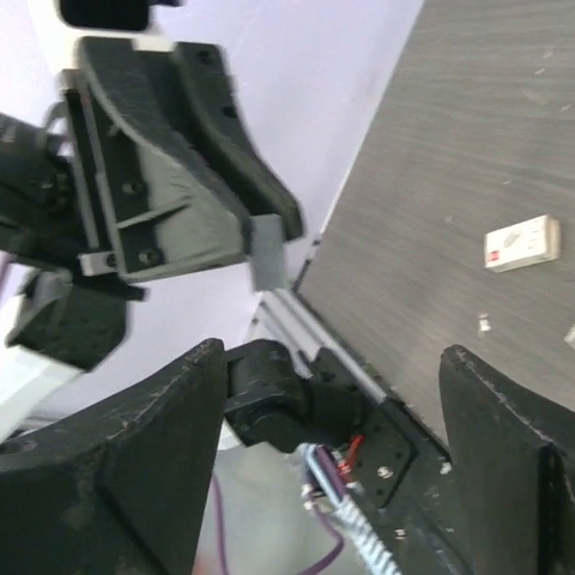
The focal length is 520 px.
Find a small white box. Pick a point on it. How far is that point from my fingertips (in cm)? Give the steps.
Where the fingertips would meet: pixel (331, 357), depth ≈ 14.9 cm
Small white box: pixel (522, 244), depth ≈ 39.6 cm
Forward = object depth - fingertip depth = 39.6 - 14.9 = 24.7 cm
Right of the fingertips ≈ 14.1 cm
Down from the fingertips ≈ -5.6 cm
Straight-line distance = √(forward² + right² + down²) = √(24.7² + 14.1² + (-5.6)²) = 29.0 cm
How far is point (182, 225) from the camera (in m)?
0.197
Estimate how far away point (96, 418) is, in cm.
9.0
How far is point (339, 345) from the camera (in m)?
0.590
